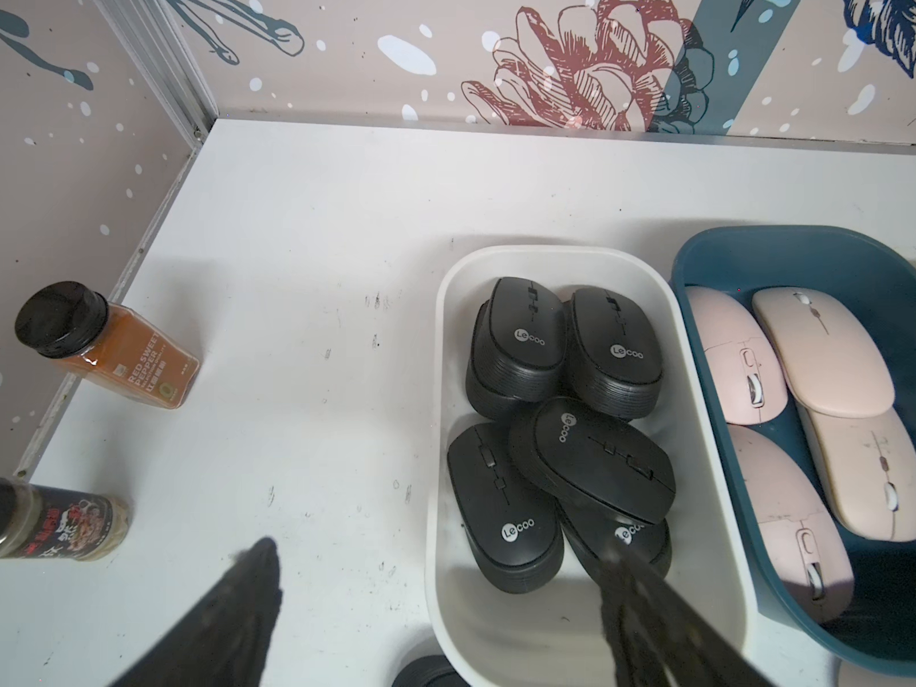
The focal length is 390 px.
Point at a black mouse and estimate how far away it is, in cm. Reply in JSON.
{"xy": [615, 359], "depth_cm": 24.0}
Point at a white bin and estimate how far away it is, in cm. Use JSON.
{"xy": [512, 640], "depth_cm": 23.2}
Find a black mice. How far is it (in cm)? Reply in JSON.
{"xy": [508, 513], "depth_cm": 23.7}
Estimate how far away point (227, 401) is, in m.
0.31
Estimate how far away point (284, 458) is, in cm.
28.9
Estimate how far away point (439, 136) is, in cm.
43.4
